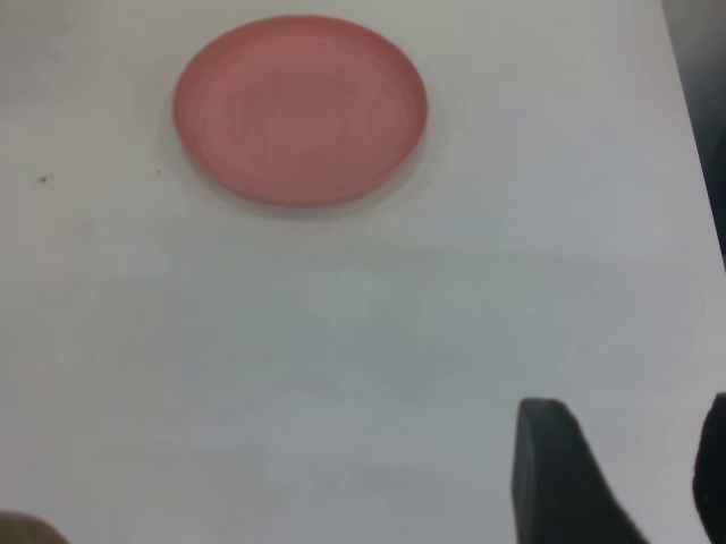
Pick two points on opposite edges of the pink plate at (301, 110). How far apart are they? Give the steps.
Actual size ≈ 20.5 cm
Edges: (175, 111), (427, 111)
Apparent size = 427 - 175 = 252 px
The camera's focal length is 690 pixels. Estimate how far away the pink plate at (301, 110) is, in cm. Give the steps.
Depth = focal length * actual size / apparent size = 690 * 20.5 / 252 = 56.1 cm
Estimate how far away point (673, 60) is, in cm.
62.9
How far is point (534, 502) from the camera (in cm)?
9.4
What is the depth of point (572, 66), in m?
0.621
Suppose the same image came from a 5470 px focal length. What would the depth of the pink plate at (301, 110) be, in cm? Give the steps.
Depth = focal length * actual size / apparent size = 5470 * 20.5 / 252 = 445.0 cm
